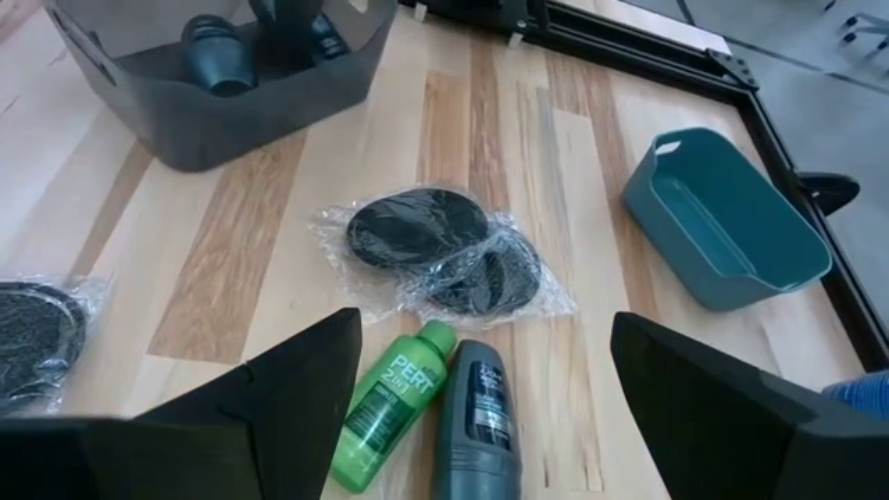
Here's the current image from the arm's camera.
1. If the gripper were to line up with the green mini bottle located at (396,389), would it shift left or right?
Left
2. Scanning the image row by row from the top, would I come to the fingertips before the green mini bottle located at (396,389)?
Yes
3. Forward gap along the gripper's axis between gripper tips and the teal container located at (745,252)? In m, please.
0.286m
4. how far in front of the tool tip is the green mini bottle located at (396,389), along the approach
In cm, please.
10.3cm
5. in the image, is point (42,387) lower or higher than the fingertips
Lower
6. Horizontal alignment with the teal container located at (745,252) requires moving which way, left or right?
Right
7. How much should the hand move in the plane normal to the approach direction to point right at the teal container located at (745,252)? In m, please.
Right 0.262m; down 0.086m
